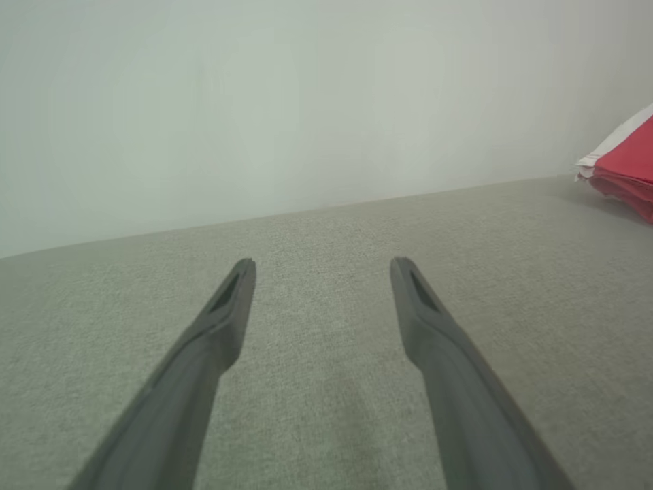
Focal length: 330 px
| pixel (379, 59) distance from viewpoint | 46.7 centimetres. |
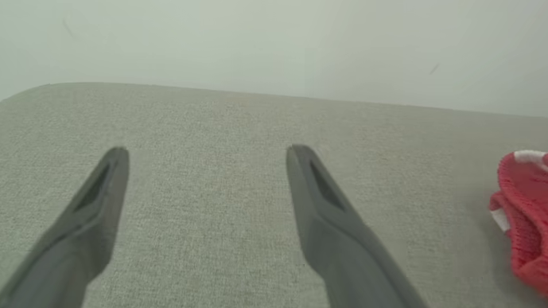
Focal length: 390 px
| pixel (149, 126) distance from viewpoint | 36.2 centimetres. |
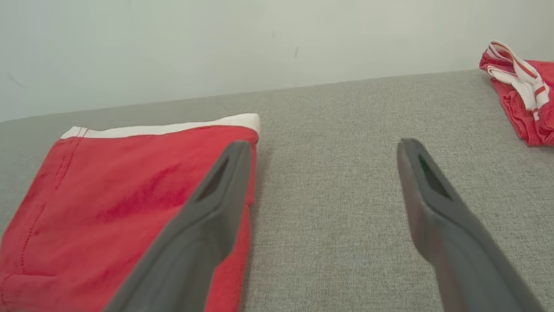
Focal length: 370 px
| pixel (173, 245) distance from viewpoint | 7.8 centimetres. |
